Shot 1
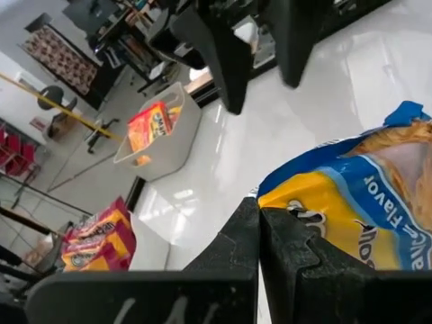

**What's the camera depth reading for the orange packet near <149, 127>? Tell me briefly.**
0.60m from the camera.

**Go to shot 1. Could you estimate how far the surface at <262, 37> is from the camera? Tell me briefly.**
Roughly 0.64m.

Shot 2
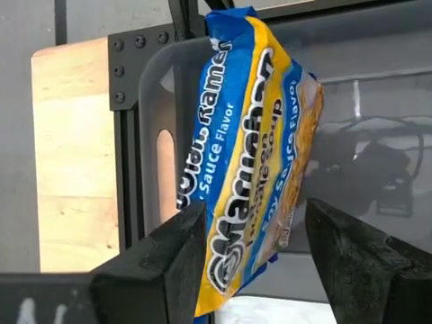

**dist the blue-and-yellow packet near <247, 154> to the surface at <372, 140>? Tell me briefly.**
approx 0.12m

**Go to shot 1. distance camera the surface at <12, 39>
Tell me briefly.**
Estimated at 5.29m.

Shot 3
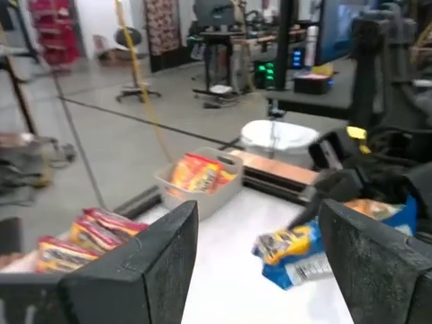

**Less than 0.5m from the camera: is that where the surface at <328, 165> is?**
yes

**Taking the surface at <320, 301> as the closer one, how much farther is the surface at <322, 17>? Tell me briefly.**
0.35m behind.

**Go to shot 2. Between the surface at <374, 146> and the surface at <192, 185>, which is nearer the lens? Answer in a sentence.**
That's the surface at <192, 185>.

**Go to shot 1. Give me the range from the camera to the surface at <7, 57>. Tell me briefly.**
5.36m.

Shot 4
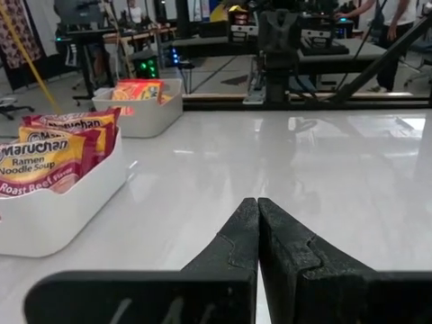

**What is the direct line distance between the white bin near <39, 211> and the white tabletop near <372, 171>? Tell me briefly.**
Estimated: 0.42m.

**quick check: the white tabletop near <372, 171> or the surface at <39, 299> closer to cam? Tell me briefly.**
the surface at <39, 299>

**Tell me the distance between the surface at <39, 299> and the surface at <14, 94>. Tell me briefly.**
6.07m or so.

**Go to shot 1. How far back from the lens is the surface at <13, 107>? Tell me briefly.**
Estimated at 5.62m.

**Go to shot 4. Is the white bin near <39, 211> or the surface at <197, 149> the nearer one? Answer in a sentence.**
The white bin near <39, 211> is in front.

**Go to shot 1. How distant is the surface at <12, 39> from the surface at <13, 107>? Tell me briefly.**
Close to 1.19m.

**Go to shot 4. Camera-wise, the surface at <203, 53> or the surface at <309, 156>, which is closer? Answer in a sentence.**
The surface at <309, 156> is closest.

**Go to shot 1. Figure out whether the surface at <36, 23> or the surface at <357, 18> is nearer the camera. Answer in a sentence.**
The surface at <357, 18> is closer to the camera.

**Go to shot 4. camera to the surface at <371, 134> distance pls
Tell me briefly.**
Roughly 0.53m.

